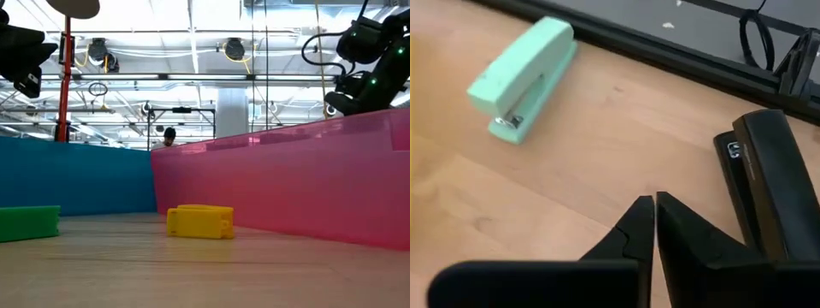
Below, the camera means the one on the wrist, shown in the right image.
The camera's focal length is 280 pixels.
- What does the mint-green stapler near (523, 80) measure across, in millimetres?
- 56 mm.
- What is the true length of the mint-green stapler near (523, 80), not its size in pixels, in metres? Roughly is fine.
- 0.12 m.
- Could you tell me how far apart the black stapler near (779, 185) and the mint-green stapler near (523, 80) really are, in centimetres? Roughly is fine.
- 20 cm.
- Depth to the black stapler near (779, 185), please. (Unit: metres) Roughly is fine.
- 0.18 m.
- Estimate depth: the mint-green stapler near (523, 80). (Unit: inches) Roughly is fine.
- 9 in.
